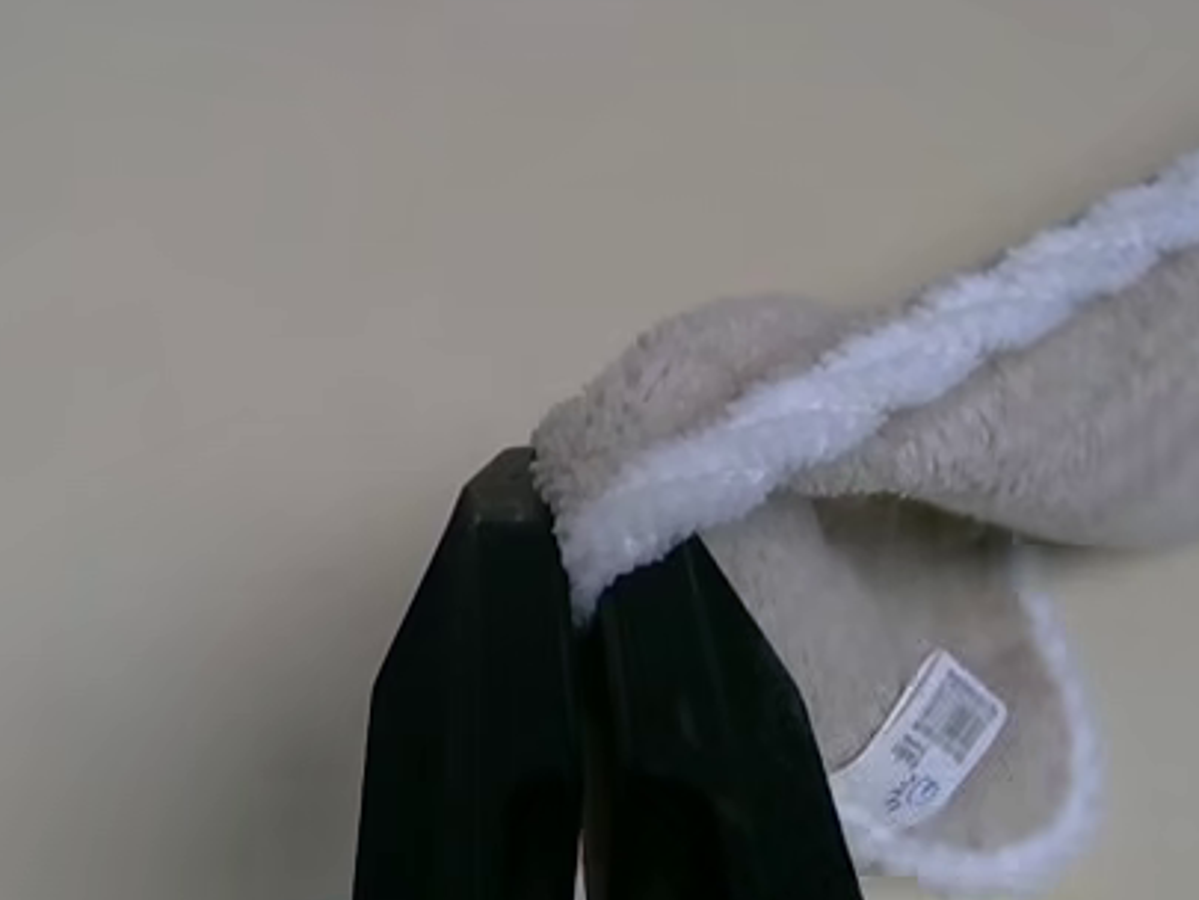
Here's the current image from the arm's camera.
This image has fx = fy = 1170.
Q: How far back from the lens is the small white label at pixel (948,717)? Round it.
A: 9in
